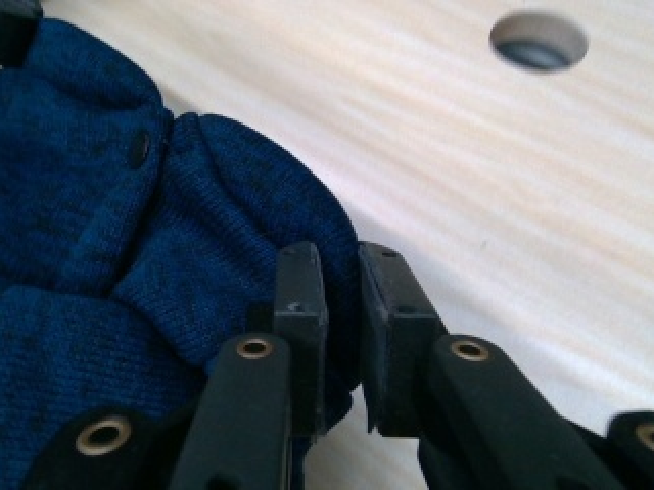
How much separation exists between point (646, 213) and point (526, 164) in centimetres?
5.1

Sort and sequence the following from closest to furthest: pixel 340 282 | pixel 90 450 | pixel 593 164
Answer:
pixel 90 450, pixel 340 282, pixel 593 164

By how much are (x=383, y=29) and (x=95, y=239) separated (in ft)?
0.72

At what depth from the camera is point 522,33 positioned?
26.3cm

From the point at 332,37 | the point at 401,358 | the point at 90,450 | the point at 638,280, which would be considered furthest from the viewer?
the point at 332,37

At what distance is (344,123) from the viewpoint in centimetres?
22.8

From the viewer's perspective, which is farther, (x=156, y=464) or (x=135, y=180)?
(x=135, y=180)

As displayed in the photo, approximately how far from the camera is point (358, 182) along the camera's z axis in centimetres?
21.0

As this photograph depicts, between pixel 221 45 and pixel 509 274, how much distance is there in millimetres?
203

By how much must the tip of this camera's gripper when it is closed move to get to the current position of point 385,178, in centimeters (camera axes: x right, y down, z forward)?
(2.7, -3.8, 9.8)

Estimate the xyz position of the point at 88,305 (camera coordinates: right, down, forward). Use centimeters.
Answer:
(-5.0, 1.3, 9.0)

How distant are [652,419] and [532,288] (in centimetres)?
13.2

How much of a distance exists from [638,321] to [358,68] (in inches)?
6.89

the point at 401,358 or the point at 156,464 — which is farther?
the point at 401,358

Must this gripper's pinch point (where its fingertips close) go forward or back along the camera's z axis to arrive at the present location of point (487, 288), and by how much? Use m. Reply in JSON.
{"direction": "forward", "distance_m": 0.071}

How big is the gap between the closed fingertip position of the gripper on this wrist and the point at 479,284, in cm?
9.6

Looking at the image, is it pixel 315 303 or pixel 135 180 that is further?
pixel 135 180

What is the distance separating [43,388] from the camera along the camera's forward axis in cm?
7.8

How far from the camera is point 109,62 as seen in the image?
129 millimetres

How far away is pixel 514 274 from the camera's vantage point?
0.19 meters

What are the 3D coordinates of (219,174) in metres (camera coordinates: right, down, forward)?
(-0.025, -0.016, 0.100)

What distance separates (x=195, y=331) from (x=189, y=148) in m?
0.04

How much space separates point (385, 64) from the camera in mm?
246

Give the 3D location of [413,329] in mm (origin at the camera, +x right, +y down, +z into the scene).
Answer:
(14, 14, 74)

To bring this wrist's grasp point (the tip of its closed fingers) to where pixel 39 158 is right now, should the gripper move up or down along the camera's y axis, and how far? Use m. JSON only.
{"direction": "up", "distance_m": 0.031}

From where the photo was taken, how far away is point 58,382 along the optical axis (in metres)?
0.08

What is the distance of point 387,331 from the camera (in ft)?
0.24
